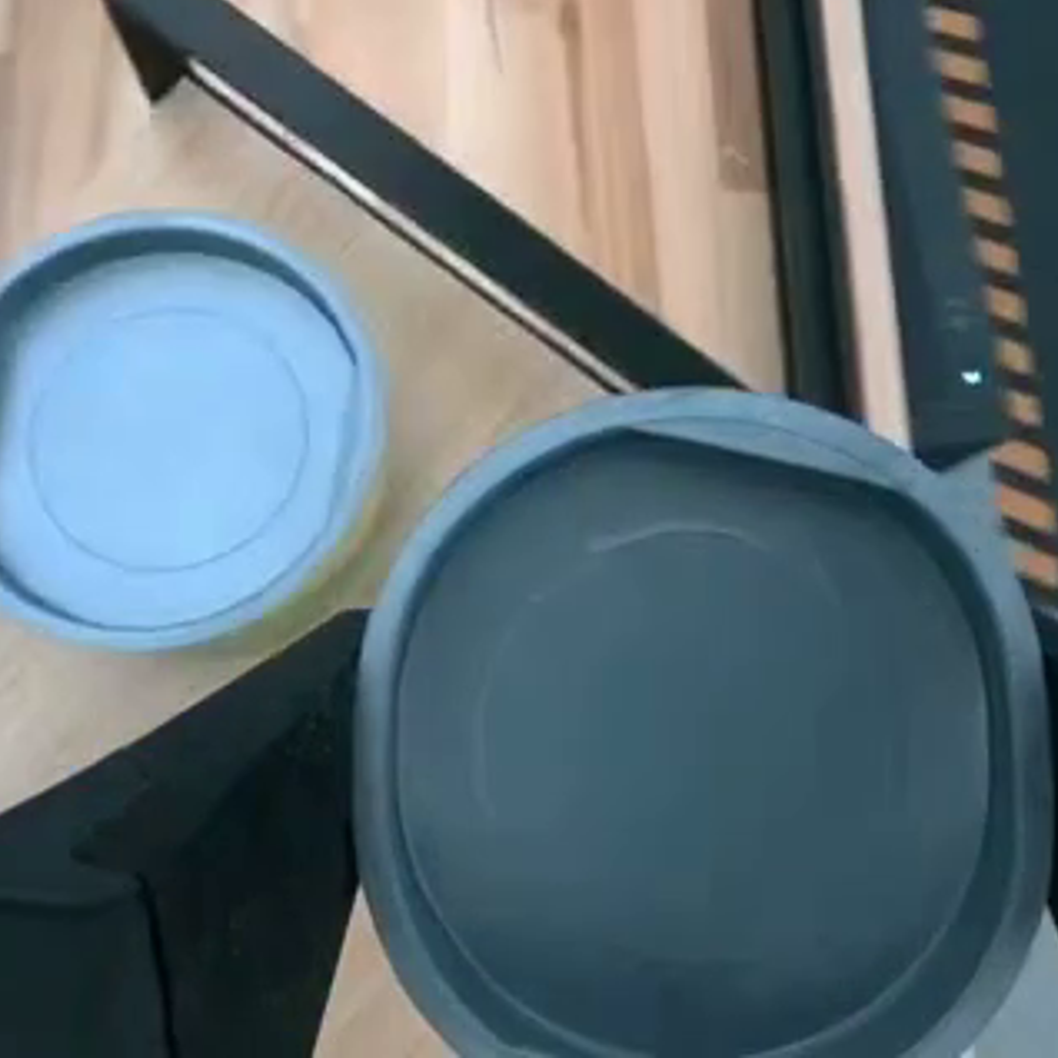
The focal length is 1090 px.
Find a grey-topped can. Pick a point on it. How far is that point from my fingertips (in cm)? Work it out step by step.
Where the fingertips would meet: at (703, 653), depth ≈ 10.9 cm
Grey-topped can: at (154, 404), depth ≈ 16.1 cm
Ahead = object depth − fingertip depth = 16.1 − 10.9 = 5.2 cm
Right of the fingertips ≈ -7.6 cm
Down from the fingertips ≈ -2.8 cm
Distance = √(ahead² + right² + down²) = √(5.2² + (-7.6)² + (-2.8)²) = 9.6 cm
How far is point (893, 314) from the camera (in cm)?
36.8
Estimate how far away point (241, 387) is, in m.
0.164
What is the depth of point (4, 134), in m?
0.348
